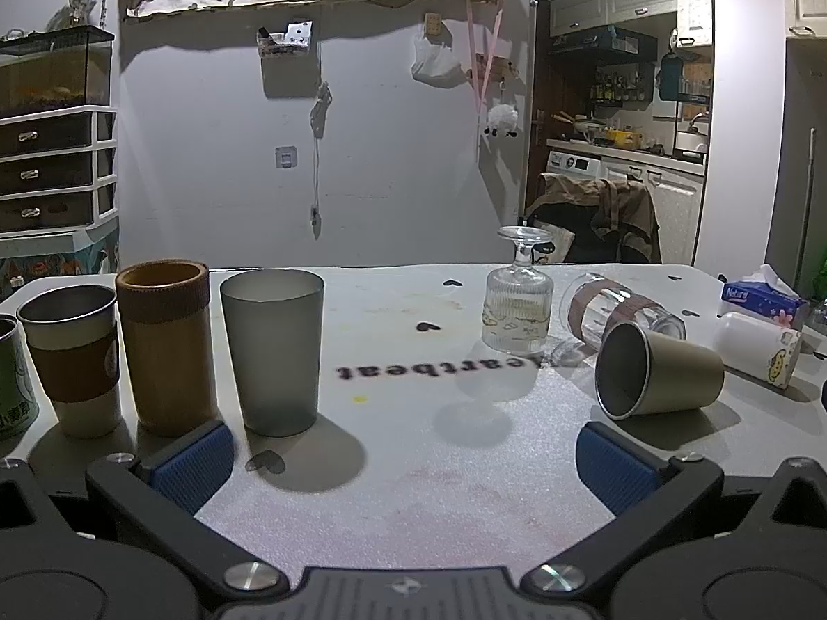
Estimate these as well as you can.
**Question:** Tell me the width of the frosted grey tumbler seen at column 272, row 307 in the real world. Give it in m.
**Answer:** 0.06m.

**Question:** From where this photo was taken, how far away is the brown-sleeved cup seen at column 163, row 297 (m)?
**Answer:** 0.33m.

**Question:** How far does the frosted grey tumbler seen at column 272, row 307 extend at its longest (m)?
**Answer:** 0.12m.

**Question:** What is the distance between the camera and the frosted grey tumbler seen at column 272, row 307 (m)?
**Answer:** 0.34m.

